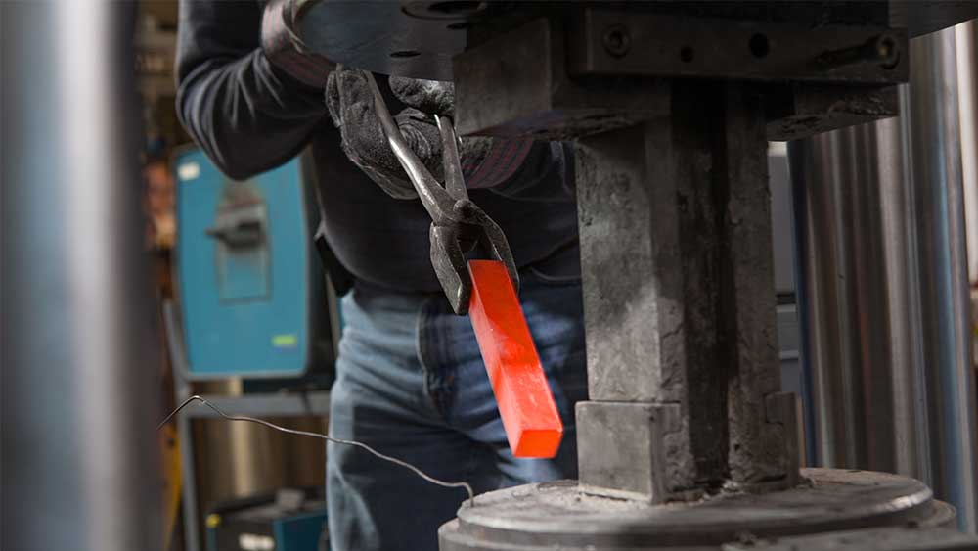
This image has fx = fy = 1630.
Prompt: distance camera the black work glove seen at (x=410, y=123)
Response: roughly 2348 millimetres

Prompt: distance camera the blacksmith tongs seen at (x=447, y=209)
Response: roughly 1998 millimetres

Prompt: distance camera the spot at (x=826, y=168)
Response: roughly 2649 millimetres

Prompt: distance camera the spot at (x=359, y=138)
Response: roughly 2353 millimetres

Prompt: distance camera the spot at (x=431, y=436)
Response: roughly 3170 millimetres

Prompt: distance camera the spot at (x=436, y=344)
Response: roughly 3091 millimetres

